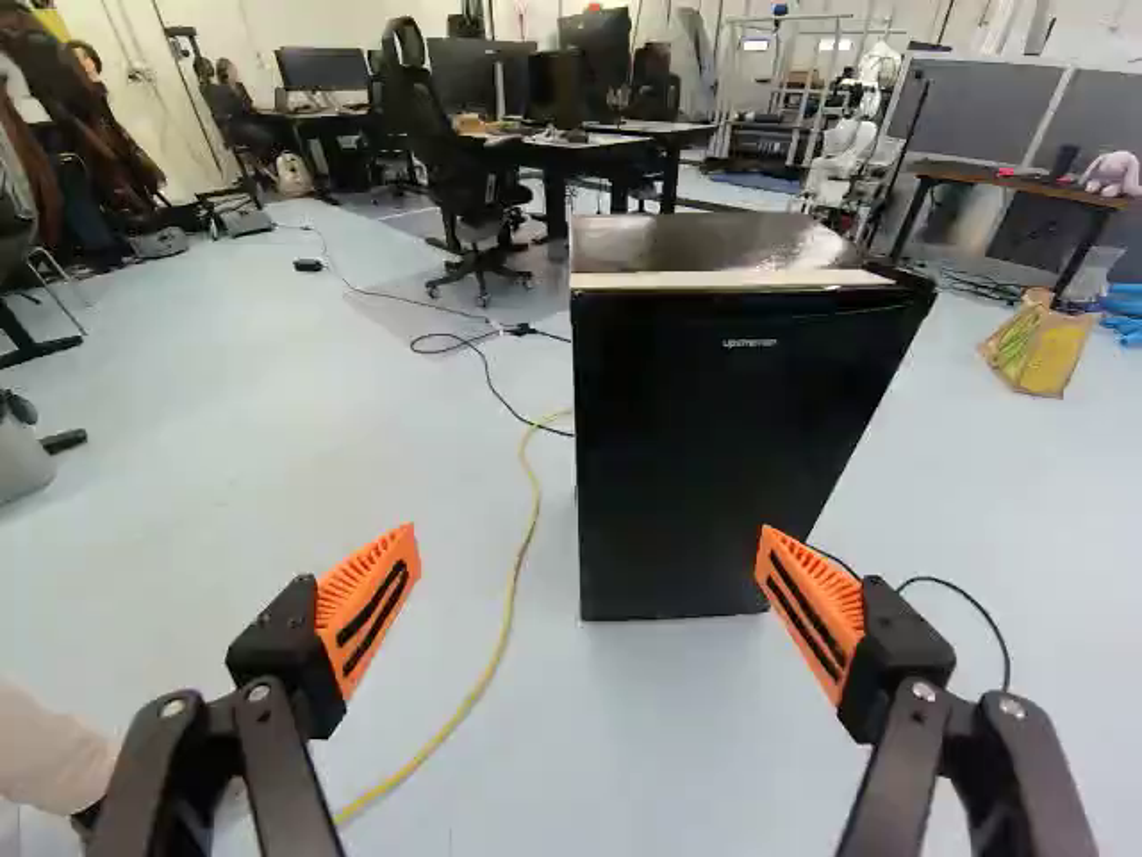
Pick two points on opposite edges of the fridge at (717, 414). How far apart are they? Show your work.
Physical size ≈ 45.2 cm
Edge pixels: (574, 418), (874, 410)
Size in the image = √((874 − 574)² + (418 − 410)²) = 300 px
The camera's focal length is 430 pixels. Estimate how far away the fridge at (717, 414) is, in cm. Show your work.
Depth = focal length × physical size / size in the image = 430 × 45.2 / 300 = 64.8 cm
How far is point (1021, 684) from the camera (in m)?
0.919
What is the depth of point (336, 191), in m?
5.015
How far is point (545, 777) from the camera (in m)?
0.783
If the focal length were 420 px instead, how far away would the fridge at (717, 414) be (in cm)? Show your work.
Depth = focal length × physical size / size in the image = 420 × 45.2 / 300 = 63.3 cm
